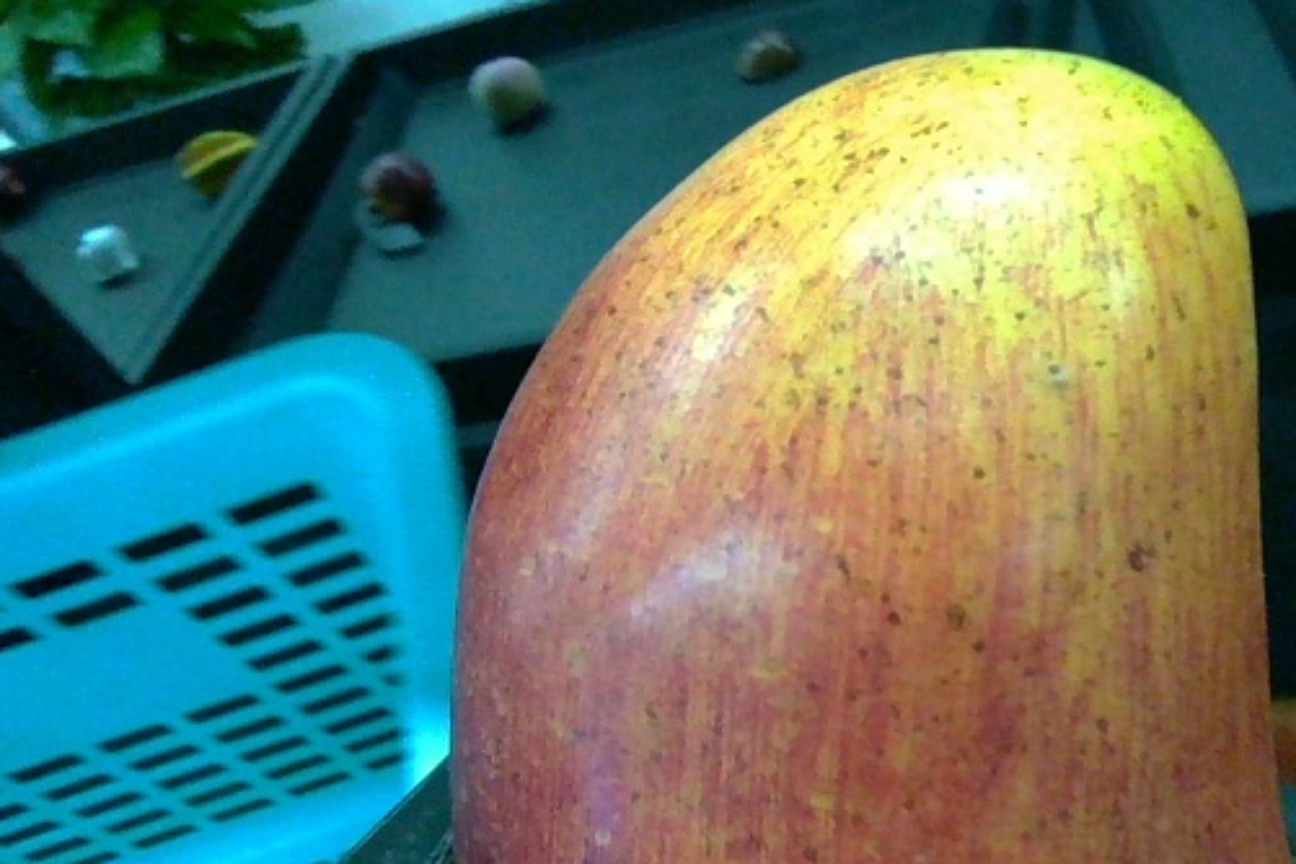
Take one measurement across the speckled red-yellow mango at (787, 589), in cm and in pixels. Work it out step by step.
Real size ~ 5.5 cm
Endpoints: (461, 589), (1263, 589)
Size in the image = 1263 - 461 = 802 px
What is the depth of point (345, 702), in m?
0.330
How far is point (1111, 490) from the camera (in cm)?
6.1
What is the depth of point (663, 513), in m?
0.062
